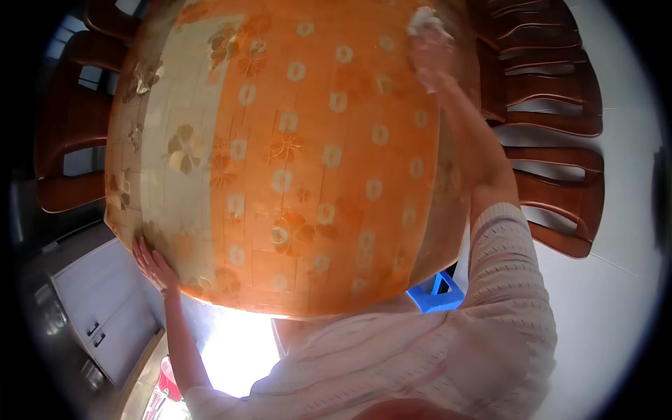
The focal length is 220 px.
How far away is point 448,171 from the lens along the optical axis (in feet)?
1.27

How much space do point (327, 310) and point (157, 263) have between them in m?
0.38

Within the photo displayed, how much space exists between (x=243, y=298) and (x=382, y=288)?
28.3 centimetres

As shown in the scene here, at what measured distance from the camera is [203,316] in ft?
3.77

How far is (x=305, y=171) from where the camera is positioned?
34.9cm

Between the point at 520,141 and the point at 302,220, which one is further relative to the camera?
the point at 520,141

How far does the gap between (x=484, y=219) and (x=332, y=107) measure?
28.7 cm

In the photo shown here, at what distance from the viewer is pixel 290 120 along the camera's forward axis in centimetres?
33.2

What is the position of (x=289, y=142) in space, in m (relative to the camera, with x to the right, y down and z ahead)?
(-0.084, -0.099, 0.338)

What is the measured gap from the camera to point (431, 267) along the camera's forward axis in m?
0.42

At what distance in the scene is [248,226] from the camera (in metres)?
0.35

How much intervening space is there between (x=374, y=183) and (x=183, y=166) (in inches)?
13.69

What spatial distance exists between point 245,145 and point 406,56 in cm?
34.8

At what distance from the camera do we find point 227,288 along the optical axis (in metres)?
0.36

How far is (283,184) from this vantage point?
34.5 centimetres

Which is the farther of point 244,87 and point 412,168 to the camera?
point 412,168

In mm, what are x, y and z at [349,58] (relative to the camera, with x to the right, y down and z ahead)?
(16, -262, 329)

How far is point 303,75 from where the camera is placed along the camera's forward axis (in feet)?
1.06

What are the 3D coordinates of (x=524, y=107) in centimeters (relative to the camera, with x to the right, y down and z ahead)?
(92.5, -48.1, 70.1)

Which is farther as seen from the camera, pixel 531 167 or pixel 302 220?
pixel 531 167

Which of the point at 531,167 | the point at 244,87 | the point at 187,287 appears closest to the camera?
the point at 244,87

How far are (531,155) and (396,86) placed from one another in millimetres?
854

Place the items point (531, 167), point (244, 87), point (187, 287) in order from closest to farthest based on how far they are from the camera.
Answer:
point (244, 87)
point (187, 287)
point (531, 167)
